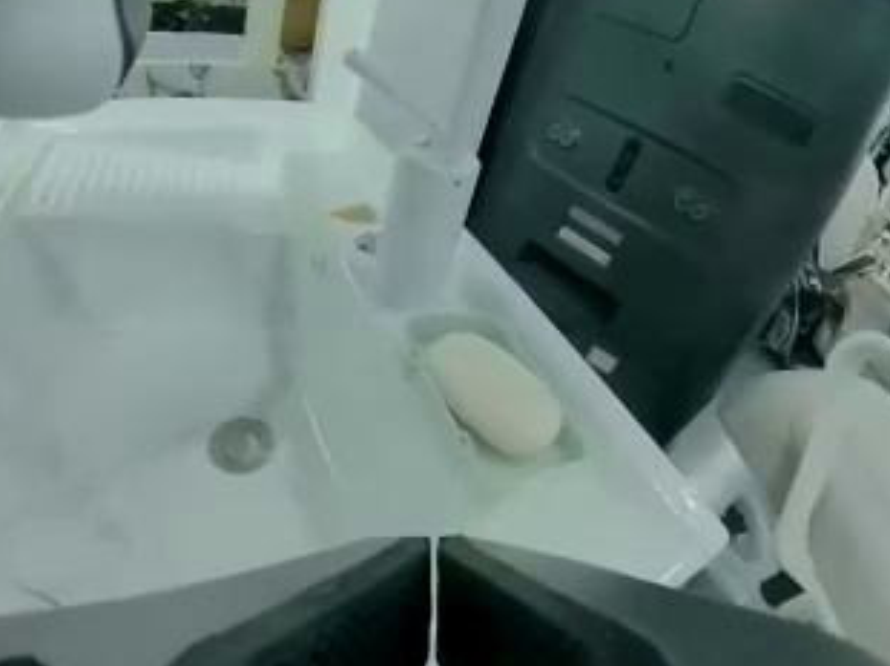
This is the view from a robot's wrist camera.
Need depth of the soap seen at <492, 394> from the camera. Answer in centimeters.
25.1
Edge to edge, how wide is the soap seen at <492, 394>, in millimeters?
52
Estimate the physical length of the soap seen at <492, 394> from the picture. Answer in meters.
0.093
